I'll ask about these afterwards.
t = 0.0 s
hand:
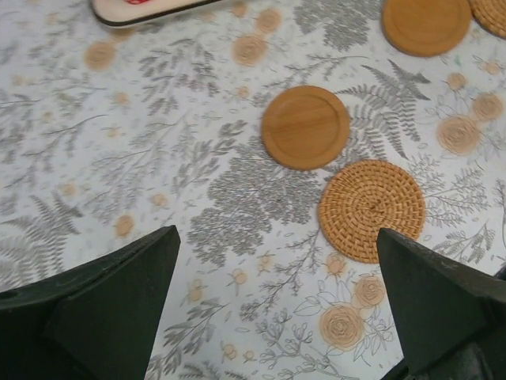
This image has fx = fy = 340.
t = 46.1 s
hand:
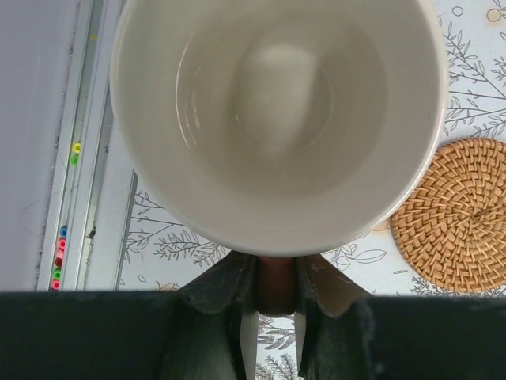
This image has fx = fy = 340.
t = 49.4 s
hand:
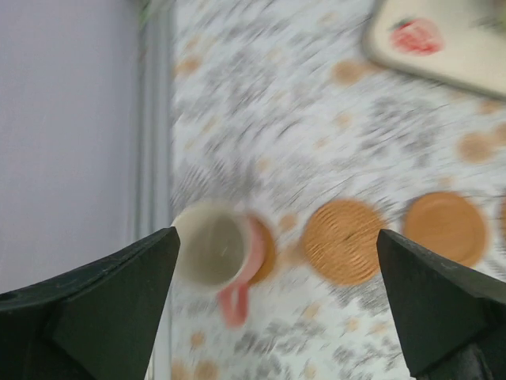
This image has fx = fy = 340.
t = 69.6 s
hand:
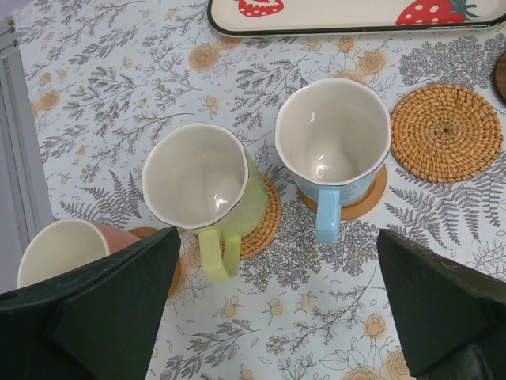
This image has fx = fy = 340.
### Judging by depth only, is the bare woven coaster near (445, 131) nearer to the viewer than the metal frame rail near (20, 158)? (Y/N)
Y

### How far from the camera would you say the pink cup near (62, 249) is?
304 millimetres

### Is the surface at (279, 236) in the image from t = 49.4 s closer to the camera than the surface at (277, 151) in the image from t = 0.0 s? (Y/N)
N

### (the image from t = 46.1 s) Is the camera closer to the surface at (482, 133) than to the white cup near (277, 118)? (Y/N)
N

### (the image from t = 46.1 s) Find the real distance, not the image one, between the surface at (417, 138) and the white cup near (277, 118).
61 millimetres

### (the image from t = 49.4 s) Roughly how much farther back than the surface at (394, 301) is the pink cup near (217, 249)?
243 millimetres

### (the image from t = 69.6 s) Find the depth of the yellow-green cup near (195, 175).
319 millimetres

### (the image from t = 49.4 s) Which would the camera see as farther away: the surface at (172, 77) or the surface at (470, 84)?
the surface at (172, 77)

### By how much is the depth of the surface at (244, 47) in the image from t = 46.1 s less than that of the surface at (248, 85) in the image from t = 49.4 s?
350 millimetres

